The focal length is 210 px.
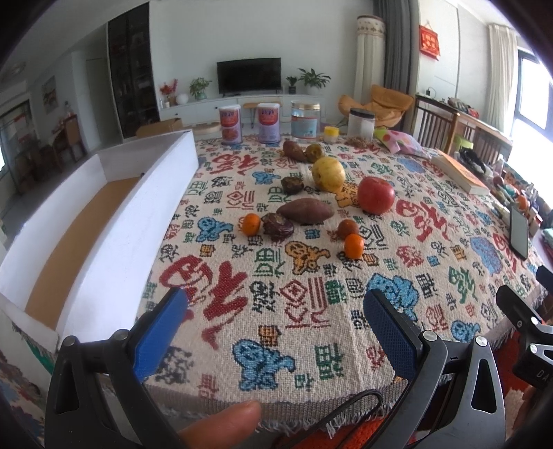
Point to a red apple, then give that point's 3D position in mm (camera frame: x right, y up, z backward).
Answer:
[376,195], at (169, 55, -322)

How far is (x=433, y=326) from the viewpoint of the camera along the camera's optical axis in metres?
0.188

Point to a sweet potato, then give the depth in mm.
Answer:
[305,211], 313 mm

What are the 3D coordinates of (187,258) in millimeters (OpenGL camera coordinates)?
(-122, -43, -282)

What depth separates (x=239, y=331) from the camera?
0.207 meters

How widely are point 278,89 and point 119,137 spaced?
119.04 inches

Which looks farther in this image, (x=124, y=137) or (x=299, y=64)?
(x=124, y=137)

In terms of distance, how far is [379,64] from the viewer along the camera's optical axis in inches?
75.67

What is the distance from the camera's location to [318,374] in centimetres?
16.9

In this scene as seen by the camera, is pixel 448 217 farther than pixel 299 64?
No

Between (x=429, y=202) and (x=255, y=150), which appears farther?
(x=255, y=150)

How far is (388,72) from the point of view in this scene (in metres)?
1.921

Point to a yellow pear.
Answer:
(328,173)

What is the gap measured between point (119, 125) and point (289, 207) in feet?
12.439

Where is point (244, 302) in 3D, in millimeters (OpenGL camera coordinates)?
(-33, -85, -233)

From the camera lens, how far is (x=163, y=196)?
1.035 ft

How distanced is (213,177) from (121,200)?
8.99 inches

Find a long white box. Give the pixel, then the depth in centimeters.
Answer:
[114, 221], 19.0 centimeters

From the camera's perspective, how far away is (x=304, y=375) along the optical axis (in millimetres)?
169

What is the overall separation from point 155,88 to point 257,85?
1.512 meters

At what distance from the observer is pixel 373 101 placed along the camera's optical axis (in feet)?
6.711
